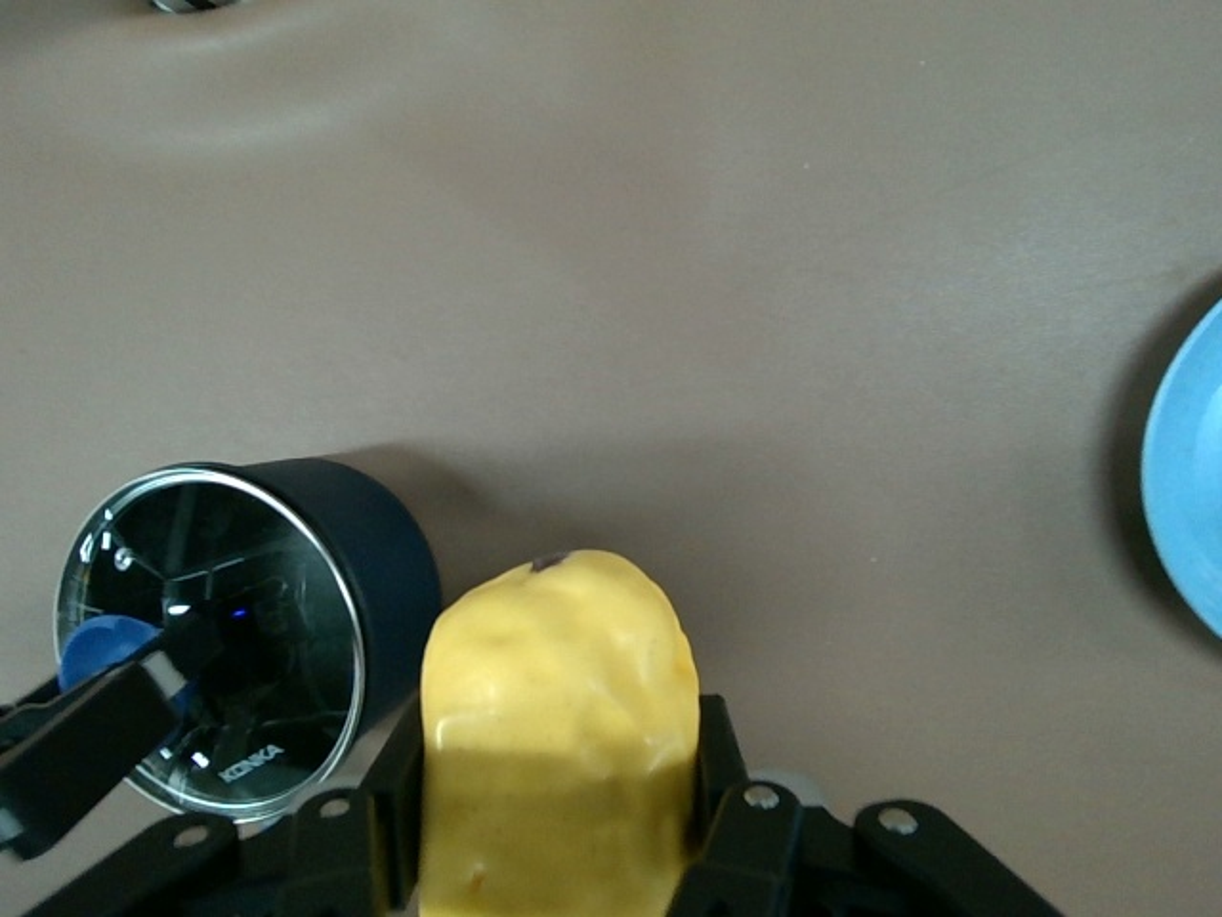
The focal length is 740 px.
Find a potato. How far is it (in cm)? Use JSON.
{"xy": [554, 755], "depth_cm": 12.1}
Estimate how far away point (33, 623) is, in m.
0.484
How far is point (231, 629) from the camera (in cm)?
35.8
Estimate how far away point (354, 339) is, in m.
0.406
